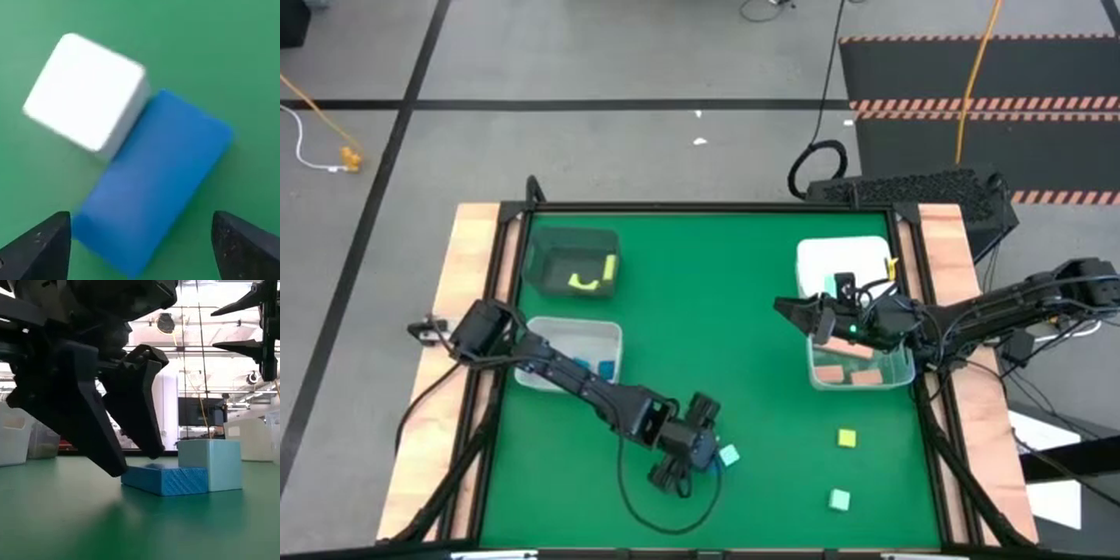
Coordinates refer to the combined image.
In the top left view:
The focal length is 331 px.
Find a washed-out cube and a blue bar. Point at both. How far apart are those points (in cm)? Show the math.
Washed-out cube: at (86, 92), depth ≈ 10.1 cm
Blue bar: at (153, 181), depth ≈ 11.2 cm
Gap across the image ≈ 3.5 cm
Depth gap = 11.2 - 10.1 = 1.1 cm
Distance = sqrt(gap across the image^2 + depth gap^2) = sqrt(3.5^2 + 1.1^2) = 3.7 cm
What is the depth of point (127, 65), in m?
0.10
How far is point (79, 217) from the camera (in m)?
0.12
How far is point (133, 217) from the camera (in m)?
0.11
